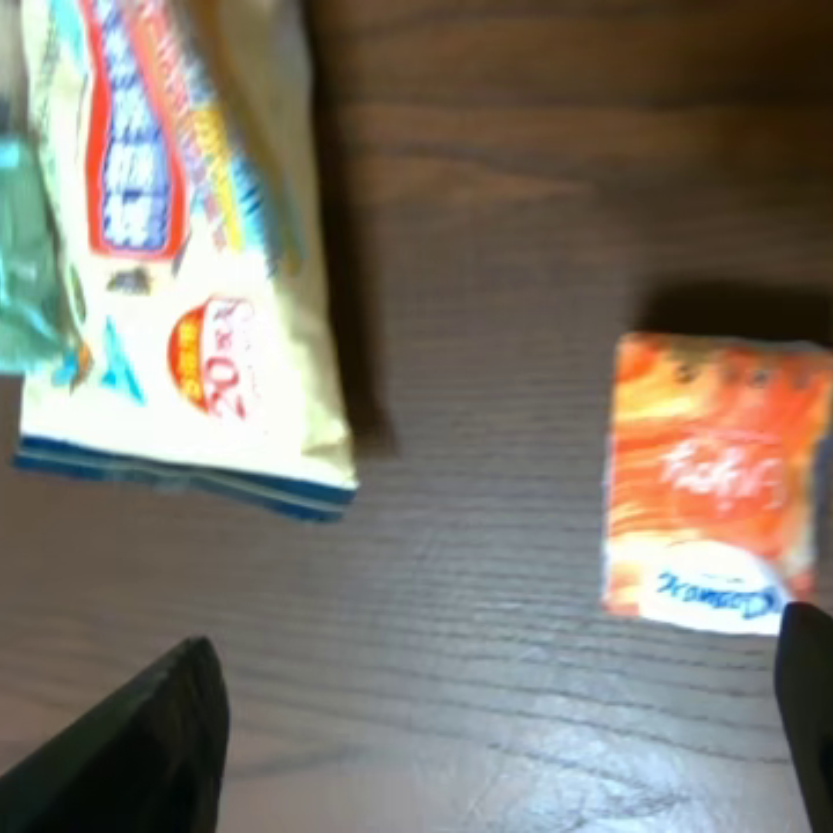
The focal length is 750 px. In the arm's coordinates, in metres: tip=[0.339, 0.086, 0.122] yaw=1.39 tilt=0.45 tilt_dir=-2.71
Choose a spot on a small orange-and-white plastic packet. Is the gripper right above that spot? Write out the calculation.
Small orange-and-white plastic packet: at (725, 403)
Spot straight below the gripper: (601, 505)
Gap right in the image: about 0.033 m
Gap up in the image: about 0.032 m
Image right, in the arm's axes = (cos(yaw), sin(yaw)) = (cos(1.39), sin(1.39)) = (0.180, 0.984)
Image up, in the arm's axes = (-sin(yaw), cos(yaw)) = (-0.984, 0.180)
Move = gap right * image right + gap up * image up = 0.033 * (0.180, 0.984) + 0.032 * (-0.984, 0.180) = (-0.026, 0.038) m
Goal = tip + move = (0.339, 0.086) + (-0.026, 0.038) = (0.313, 0.124) m
Distance to move = sqrt((-0.026)^2 + 0.038^2) = 0.046 m
Lined up (within 0.02 m)? 0.046 >= 0.02, so no
